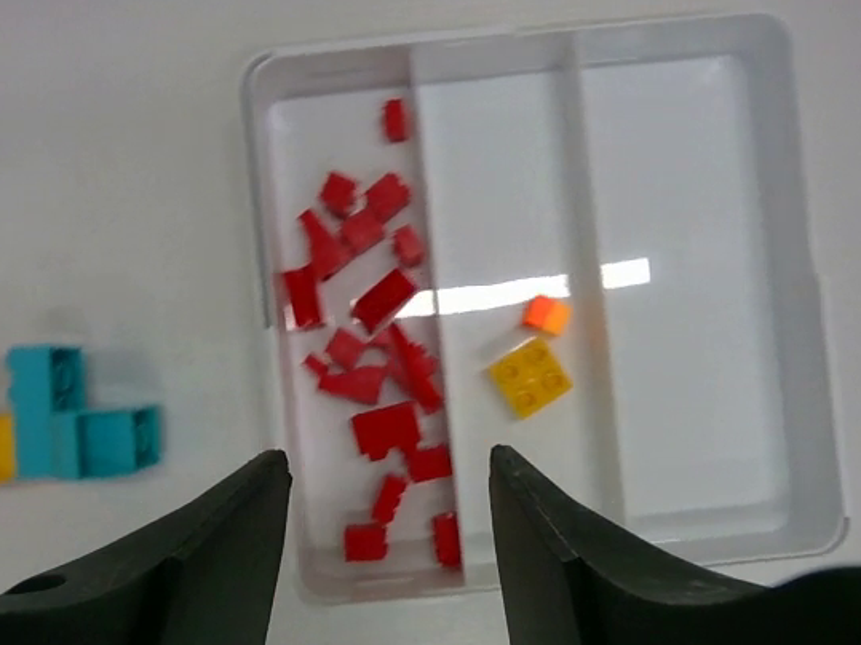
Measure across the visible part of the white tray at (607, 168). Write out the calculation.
True size ≈ 27.0 cm
Edge pixels: (268, 331), (811, 272)
Size in the image = √((811 - 268)² + (331 - 272)²) = 546 px
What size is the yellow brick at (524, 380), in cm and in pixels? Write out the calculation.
True size ≈ 3.1 cm
Edge pixels: (503, 394), (556, 360)
Size in the image = √((556 - 503)² + (394 - 360)²) = 63 px
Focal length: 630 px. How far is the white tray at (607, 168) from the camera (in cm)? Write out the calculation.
Distance from the camera = focal length · true size / size in the image = 630 · 27.0 / 546 = 31.2 cm
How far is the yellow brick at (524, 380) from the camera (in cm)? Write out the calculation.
Distance from the camera = focal length · true size / size in the image = 630 · 3.1 / 63 = 31.0 cm
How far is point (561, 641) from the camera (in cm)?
8.0
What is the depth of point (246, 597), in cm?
11.1
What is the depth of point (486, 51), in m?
0.310
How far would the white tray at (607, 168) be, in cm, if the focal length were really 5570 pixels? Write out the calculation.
Distance from the camera = focal length · true size / size in the image = 5570 · 27.0 / 546 = 275.4 cm
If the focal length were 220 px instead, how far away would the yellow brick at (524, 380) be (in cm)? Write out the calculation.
Distance from the camera = focal length · true size / size in the image = 220 · 3.1 / 63 = 10.8 cm
